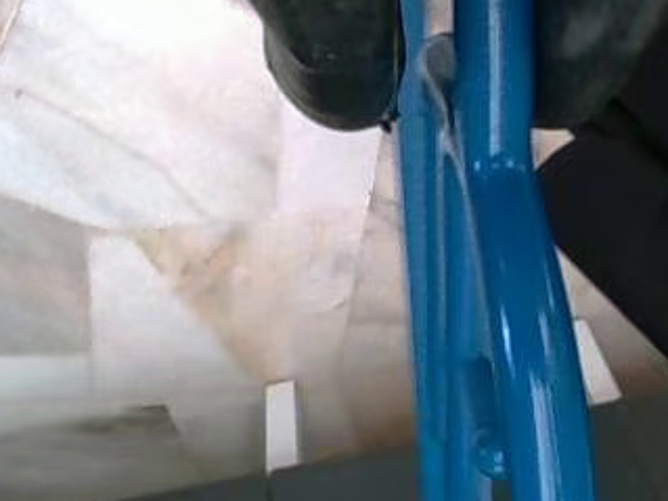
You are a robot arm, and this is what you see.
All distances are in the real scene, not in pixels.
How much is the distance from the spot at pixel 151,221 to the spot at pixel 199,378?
25.7 cm
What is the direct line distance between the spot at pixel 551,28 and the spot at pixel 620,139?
30.5 cm
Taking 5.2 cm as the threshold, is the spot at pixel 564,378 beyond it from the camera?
yes
